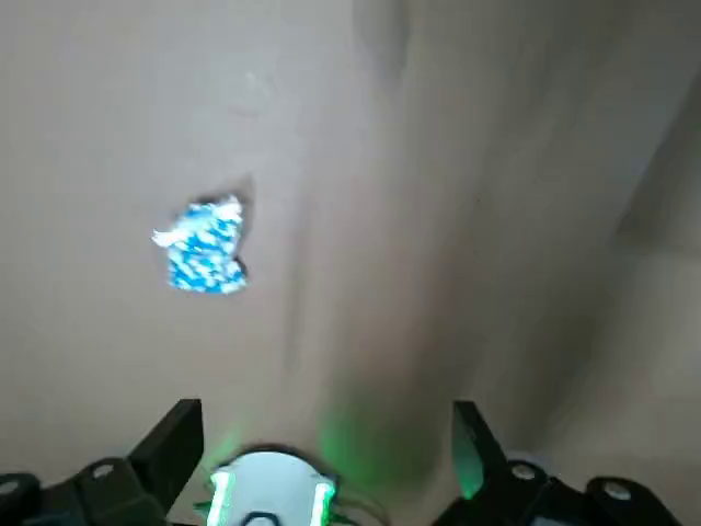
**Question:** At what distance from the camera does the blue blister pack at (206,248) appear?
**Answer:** 44.8 cm

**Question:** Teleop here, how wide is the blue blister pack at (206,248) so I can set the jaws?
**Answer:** 9.2 cm

